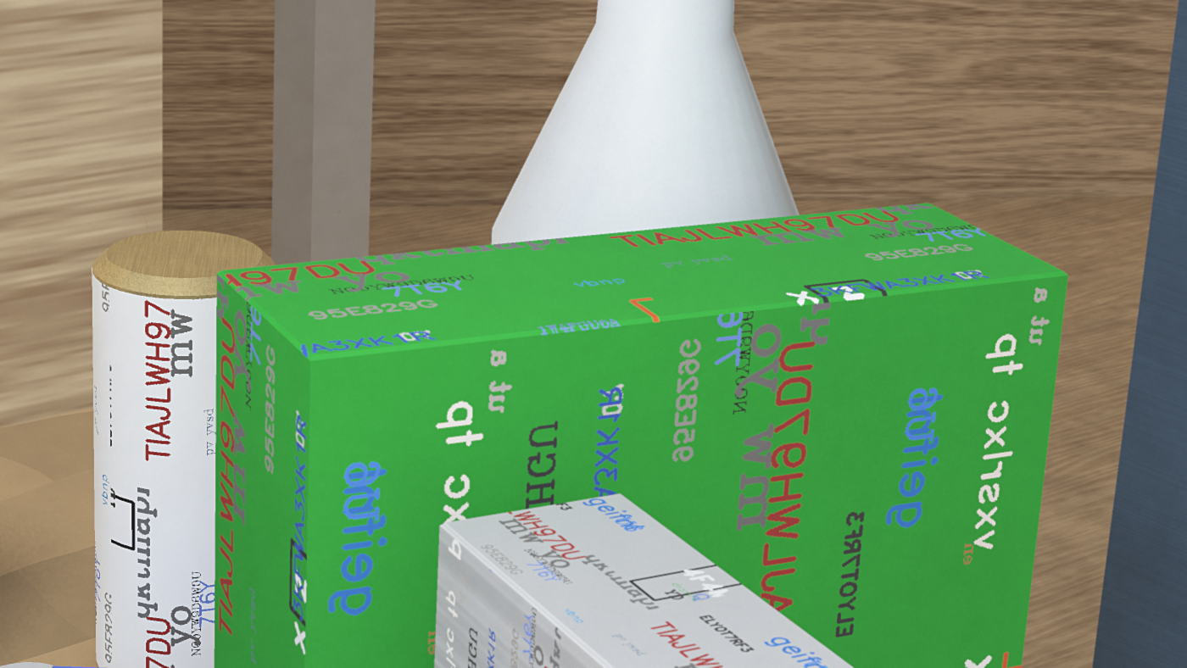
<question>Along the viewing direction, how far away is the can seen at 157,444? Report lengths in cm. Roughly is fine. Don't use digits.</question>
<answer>seventy-five centimetres</answer>
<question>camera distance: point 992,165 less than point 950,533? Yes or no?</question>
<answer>no</answer>
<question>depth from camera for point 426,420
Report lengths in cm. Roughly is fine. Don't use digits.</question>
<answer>fifty centimetres</answer>
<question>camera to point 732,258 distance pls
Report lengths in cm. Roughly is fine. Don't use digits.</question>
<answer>fifty-five centimetres</answer>
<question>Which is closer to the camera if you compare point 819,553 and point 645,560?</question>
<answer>point 645,560</answer>
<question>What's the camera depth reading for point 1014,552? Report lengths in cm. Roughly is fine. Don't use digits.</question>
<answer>fifty-seven centimetres</answer>
